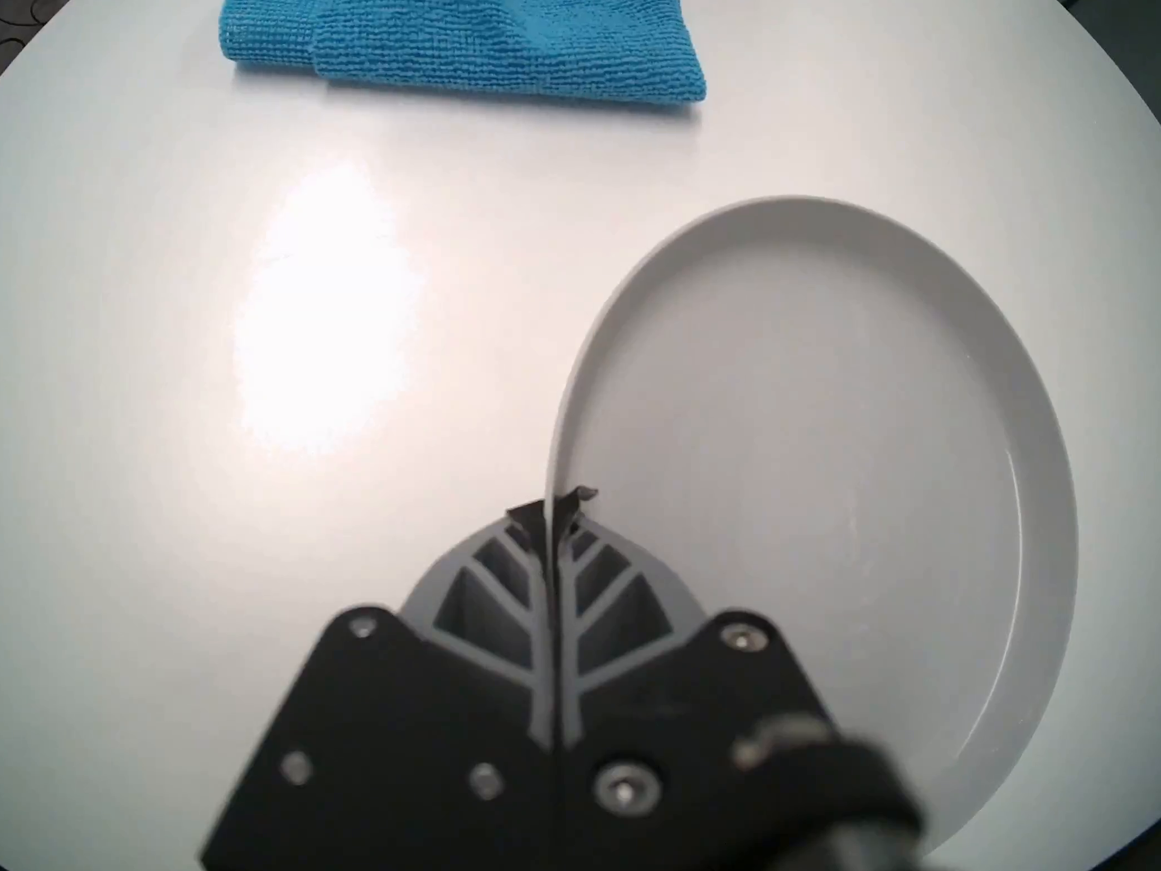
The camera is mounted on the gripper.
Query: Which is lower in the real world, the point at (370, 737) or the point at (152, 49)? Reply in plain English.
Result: The one that's lower is the point at (152, 49).
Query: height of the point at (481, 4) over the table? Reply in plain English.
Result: Measured up from the table, the point at (481, 4) is at 2.5 centimetres.
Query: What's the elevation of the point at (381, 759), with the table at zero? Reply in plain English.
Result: Relative to the table, the height of the point at (381, 759) is 7.8 centimetres.
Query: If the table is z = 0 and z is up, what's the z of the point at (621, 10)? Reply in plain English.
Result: Measured up from the table, the point at (621, 10) is at 1.6 centimetres.
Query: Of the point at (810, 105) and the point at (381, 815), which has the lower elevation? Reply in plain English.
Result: The one that's lower is the point at (810, 105).
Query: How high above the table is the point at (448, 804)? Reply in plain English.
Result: Relative to the table, the height of the point at (448, 804) is 8.3 centimetres.
